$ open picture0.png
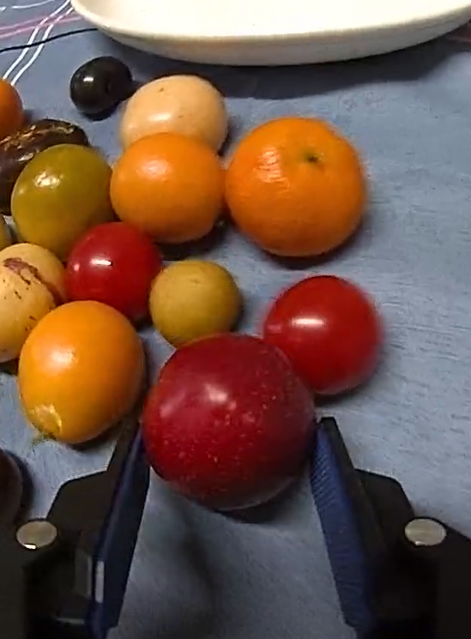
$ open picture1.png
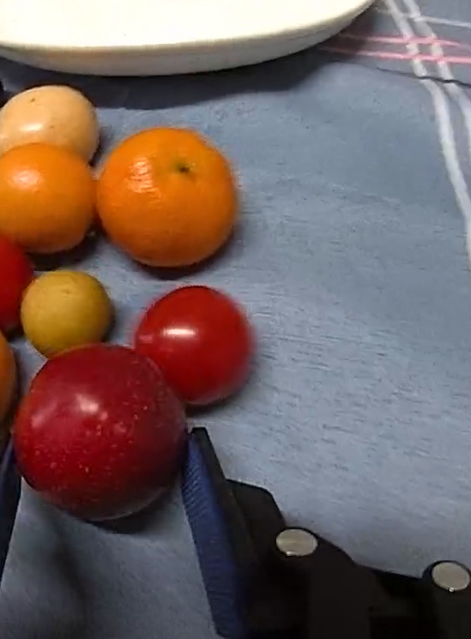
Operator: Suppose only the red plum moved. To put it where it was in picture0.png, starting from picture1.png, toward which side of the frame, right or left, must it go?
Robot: right
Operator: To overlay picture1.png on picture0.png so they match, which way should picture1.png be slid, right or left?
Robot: right
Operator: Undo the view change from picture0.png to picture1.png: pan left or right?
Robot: left
